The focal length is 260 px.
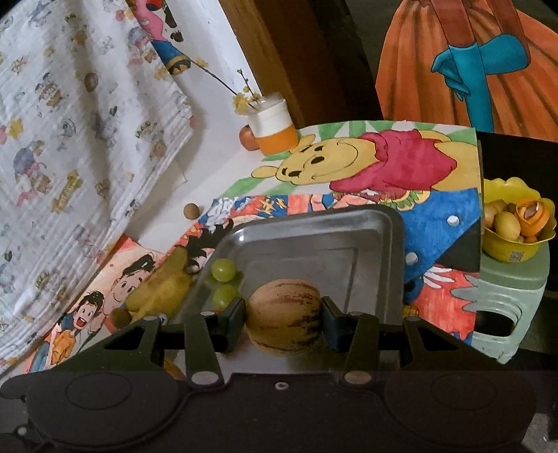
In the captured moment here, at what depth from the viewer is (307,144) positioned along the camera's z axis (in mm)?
456

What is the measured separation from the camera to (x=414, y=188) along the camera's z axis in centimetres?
24.8

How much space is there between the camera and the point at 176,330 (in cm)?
8.3

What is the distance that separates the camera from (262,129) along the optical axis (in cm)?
43.2

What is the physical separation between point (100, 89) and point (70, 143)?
0.108 meters

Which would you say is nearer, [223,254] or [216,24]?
[223,254]

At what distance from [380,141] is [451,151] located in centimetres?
11.6

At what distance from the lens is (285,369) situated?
0.544ft

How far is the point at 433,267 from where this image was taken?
17.5cm

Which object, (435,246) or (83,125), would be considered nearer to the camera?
(435,246)

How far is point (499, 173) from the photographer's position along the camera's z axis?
1.543 feet

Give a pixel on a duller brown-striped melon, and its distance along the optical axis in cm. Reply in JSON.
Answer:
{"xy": [283, 318], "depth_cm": 12.4}

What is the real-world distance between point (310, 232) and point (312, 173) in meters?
0.137

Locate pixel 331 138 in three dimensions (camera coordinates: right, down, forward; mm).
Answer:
(86, -180, 427)

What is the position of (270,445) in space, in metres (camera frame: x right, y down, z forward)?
(-0.002, 0.038, 0.037)

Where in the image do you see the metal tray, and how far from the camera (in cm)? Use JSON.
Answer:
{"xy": [377, 227], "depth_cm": 22.2}

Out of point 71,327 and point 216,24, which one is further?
point 216,24

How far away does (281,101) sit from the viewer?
16.29 inches

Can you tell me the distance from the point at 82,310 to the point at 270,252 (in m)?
0.337
